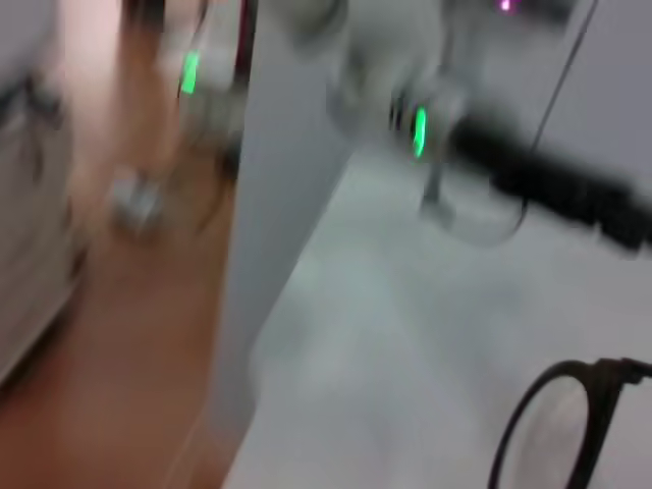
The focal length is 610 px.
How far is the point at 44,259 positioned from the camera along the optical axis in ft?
3.612

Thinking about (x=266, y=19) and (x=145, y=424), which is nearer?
(x=266, y=19)

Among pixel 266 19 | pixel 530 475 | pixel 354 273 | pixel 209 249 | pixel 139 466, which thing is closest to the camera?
pixel 530 475

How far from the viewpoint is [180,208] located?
157.2cm

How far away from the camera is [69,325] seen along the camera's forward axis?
1236mm

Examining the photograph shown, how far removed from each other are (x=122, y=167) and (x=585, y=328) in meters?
1.346

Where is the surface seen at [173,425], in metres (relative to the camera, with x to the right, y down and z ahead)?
(-0.291, 0.327, 1.137)

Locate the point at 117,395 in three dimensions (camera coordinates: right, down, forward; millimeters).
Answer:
(-399, 276, 1152)

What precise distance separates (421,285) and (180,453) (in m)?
0.714

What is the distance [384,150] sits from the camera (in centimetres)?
73.8

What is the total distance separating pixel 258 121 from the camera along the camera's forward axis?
771mm

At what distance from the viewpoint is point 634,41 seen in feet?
2.162

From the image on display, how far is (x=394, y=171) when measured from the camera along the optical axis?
2.343ft

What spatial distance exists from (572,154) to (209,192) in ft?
3.568

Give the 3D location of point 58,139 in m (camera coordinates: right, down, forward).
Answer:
(-0.462, -0.182, 1.049)

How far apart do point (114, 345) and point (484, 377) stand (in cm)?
91.5

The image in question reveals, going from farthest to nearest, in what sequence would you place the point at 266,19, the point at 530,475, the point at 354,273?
the point at 266,19
the point at 354,273
the point at 530,475

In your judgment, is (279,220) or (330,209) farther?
(279,220)

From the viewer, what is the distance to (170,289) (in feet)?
4.497

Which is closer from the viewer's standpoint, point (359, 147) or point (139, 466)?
point (359, 147)

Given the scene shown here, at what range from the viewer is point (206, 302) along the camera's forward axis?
137.0 cm

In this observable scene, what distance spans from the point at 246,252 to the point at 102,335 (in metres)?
0.518

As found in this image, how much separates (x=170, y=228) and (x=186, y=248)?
2.98 inches
